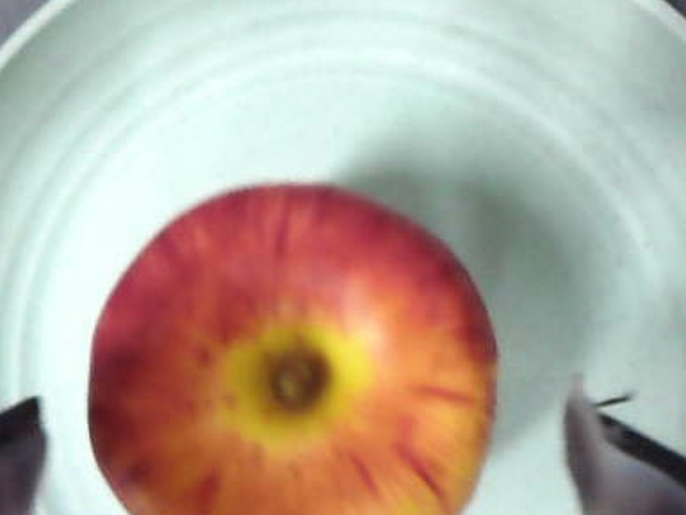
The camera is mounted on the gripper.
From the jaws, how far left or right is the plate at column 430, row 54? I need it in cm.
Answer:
3cm right.
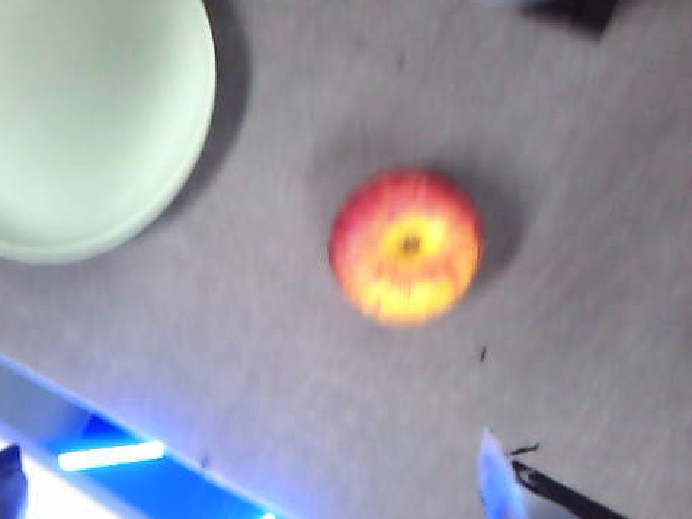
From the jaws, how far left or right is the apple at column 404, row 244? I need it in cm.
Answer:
6cm right.
